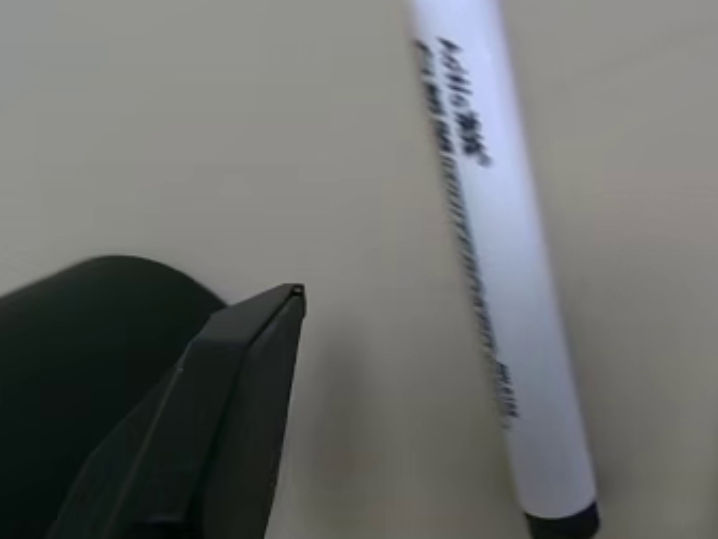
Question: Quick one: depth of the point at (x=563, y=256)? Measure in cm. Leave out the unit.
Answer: 14.2

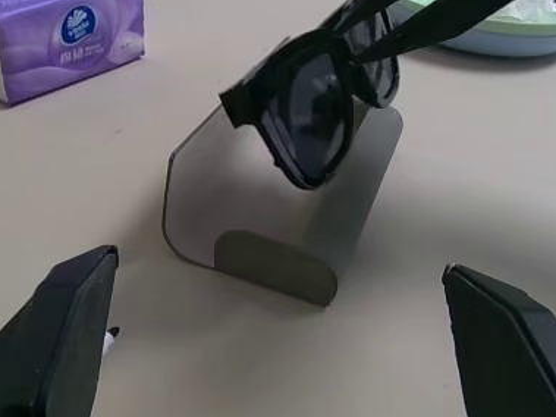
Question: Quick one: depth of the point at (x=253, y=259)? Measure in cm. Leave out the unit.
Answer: 25.9

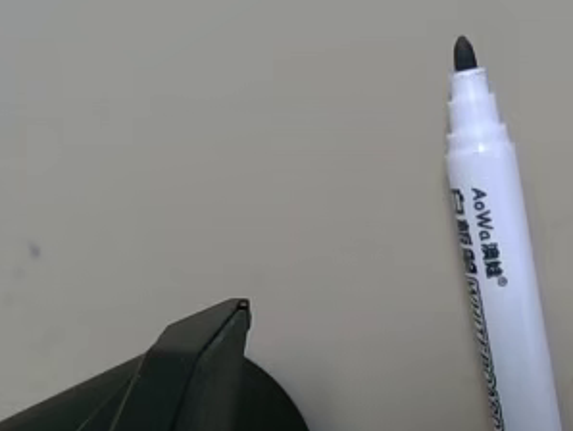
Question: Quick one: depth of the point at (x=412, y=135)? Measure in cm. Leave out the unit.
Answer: 16.1

